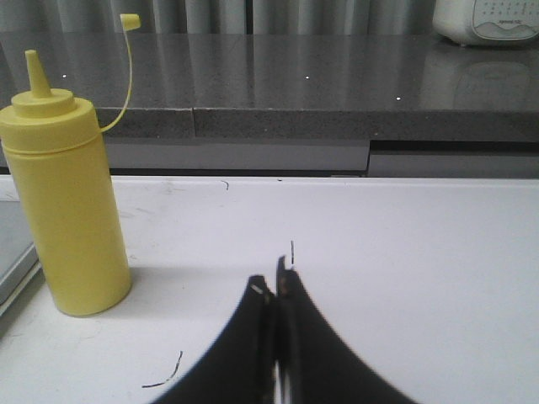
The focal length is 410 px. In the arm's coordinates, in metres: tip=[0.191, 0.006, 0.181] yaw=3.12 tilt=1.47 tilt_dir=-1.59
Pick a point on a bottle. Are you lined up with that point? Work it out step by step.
Bottle: pixel (53, 146)
Going straight down, the gripper lands: below the image
Error right in the image: about -0.143 m
Error up in the image: about 0.164 m
Image right, in the arm's axes = (cos(yaw), sin(yaw)) = (cos(3.12), sin(3.12)) = (-1.000, 0.022)
Image up, in the arm's axes = (-sin(yaw), cos(yaw)) = (-0.022, -1.000)
Move = error right * image right + error up * image up = -0.143 * (-1.000, 0.022) + 0.164 * (-0.022, -1.000) = (0.139, -0.167) m
New position = tip + move = (0.191, 0.006) + (0.139, -0.167) = (0.330, -0.161) m
Distance to move = sqrt(0.139^2 + (-0.167)^2) = 0.217 m
Lined up (within 0.02 m)? 0.217 >= 0.02, so no
